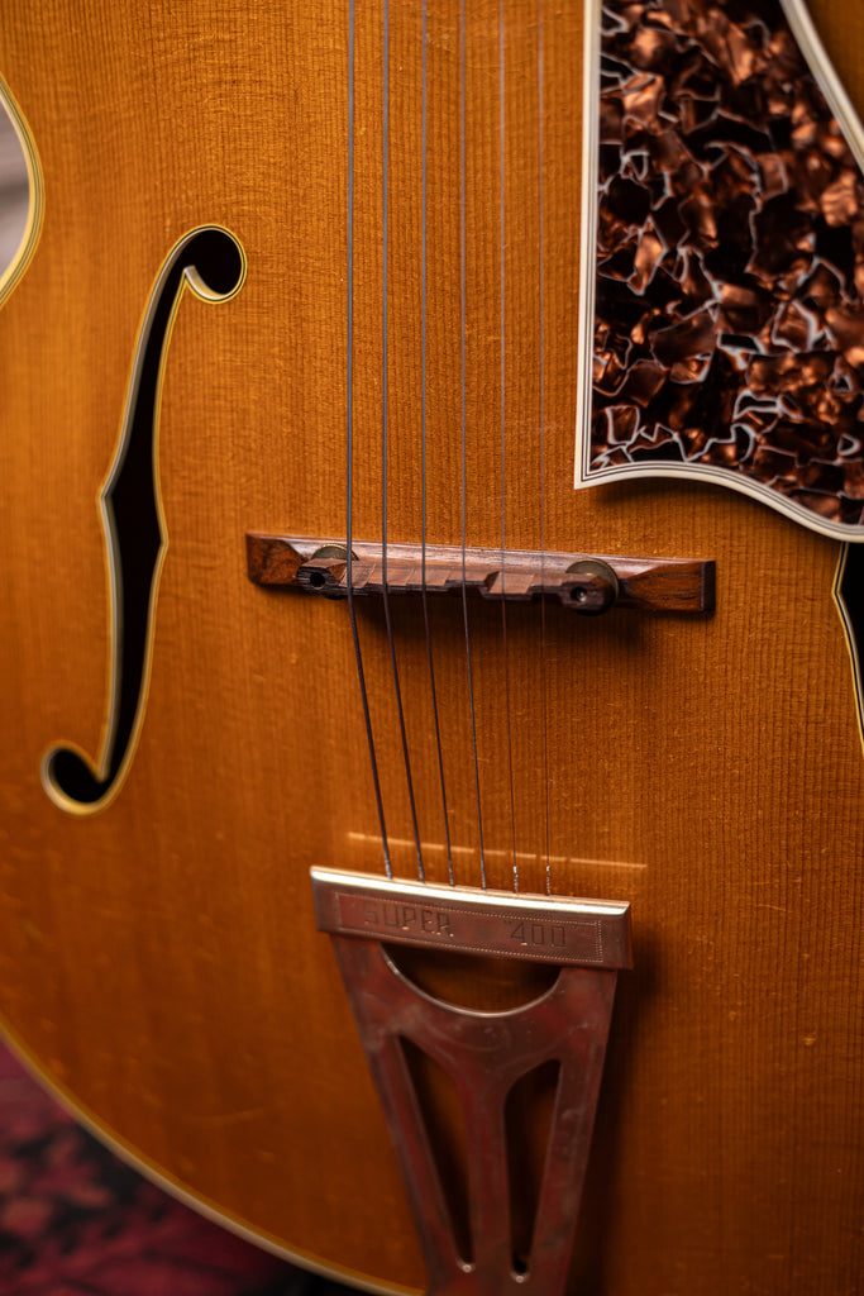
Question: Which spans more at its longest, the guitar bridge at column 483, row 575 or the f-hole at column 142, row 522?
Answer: f-hole

